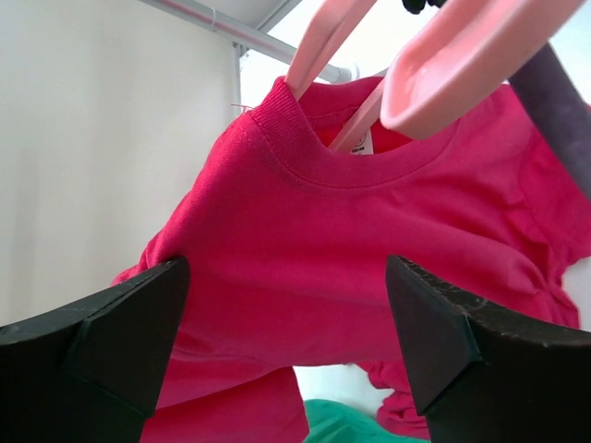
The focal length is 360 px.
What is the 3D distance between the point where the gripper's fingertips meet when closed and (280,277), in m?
0.030

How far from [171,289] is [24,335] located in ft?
0.201

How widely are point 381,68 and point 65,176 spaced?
53.9 cm

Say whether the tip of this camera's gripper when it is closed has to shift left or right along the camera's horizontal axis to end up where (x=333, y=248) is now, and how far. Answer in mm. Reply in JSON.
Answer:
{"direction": "right", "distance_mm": 25}

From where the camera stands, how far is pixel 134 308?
103mm

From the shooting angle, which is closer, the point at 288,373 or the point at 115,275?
the point at 288,373

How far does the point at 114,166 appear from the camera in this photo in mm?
657

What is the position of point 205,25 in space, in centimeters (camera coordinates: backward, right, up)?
(-42.4, -11.0, 23.8)

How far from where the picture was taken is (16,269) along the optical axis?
0.538 m

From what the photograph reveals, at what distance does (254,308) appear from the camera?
17.7cm

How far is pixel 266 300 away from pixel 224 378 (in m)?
0.045

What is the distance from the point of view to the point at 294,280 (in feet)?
0.596

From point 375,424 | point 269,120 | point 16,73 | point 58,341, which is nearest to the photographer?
point 58,341

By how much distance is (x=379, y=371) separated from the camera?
1.572 ft

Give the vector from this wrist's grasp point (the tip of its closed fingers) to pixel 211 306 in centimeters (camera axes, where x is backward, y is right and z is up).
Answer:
(-1.3, -3.3, -2.0)

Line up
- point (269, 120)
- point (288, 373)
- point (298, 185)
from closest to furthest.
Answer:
point (269, 120) → point (298, 185) → point (288, 373)

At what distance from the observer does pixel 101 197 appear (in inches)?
24.93

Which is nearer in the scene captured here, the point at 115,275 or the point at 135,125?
the point at 115,275

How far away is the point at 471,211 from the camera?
0.971 feet

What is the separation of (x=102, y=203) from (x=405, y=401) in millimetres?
577

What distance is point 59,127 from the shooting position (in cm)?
60.6

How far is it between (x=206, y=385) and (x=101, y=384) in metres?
0.098

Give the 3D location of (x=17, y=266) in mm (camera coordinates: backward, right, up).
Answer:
(-539, -424, -60)

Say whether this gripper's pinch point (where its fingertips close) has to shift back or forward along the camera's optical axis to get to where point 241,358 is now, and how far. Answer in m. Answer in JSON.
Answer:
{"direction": "forward", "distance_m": 0.036}

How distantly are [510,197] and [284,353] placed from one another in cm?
26.3

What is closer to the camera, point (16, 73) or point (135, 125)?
point (16, 73)

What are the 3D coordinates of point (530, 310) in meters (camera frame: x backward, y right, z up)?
(-0.325, 0.211, -0.076)
